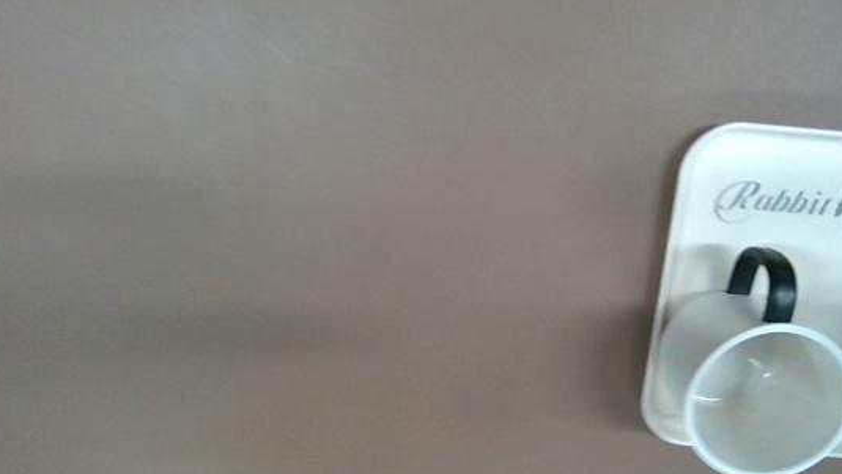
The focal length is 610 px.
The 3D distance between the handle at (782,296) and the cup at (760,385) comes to 12 cm.
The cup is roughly 9 cm across.
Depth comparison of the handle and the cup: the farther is the cup.
